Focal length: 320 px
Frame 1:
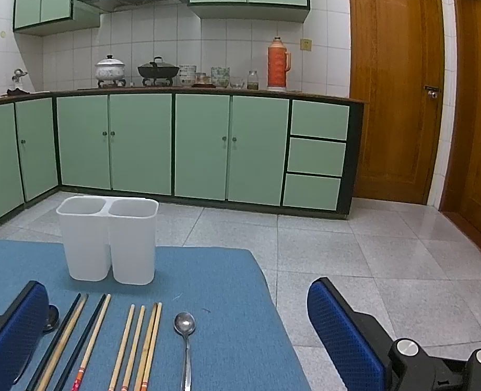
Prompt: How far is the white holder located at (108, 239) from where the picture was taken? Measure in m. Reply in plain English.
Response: Its depth is about 0.443 m.

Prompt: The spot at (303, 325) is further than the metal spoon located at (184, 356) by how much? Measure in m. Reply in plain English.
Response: The spot at (303, 325) is farther by 0.784 m.

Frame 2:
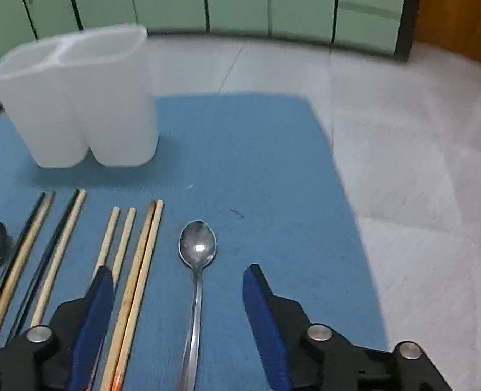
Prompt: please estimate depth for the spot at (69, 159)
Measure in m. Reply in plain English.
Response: About 0.295 m from the camera.

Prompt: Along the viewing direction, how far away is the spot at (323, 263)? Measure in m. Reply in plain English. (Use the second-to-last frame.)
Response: Looks like 1.564 m.

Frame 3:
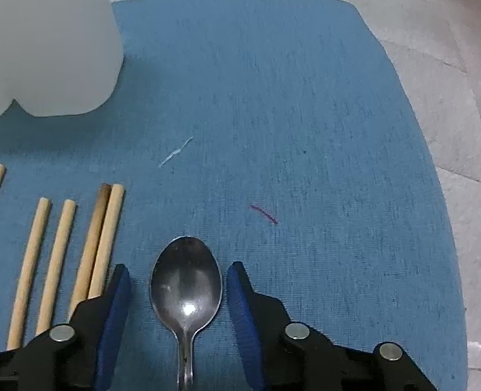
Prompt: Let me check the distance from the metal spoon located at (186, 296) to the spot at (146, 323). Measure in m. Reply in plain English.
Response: Estimated: 0.021 m.

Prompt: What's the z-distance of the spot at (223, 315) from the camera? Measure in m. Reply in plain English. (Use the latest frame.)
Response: Around 0.120 m.

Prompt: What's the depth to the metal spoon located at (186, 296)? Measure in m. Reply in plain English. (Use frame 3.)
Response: About 0.115 m from the camera.

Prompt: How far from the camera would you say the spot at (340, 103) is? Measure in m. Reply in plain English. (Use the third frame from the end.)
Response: Depth: 1.849 m.

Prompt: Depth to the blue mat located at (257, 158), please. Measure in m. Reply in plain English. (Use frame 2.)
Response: 0.311 m or so.

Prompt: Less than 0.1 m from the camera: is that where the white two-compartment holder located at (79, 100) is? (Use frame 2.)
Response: no

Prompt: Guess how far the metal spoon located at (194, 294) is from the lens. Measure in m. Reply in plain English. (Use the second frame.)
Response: Approximately 0.214 m.

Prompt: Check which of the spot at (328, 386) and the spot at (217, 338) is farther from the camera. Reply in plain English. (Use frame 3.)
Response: The more distant is the spot at (217, 338).

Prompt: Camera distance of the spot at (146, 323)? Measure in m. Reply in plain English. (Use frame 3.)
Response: That's 0.117 m.

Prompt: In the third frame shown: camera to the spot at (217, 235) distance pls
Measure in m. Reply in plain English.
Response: About 0.134 m from the camera.

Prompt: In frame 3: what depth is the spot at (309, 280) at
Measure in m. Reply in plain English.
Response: It's 0.127 m away.

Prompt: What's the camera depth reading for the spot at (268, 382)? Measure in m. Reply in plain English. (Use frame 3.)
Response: About 0.067 m.

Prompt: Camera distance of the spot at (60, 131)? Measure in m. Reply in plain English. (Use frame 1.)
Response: Roughly 2.068 m.

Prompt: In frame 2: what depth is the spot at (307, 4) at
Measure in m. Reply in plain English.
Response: Looks like 1.490 m.

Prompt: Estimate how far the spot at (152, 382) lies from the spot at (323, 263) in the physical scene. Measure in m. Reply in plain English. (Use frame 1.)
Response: Best guess: 1.372 m.

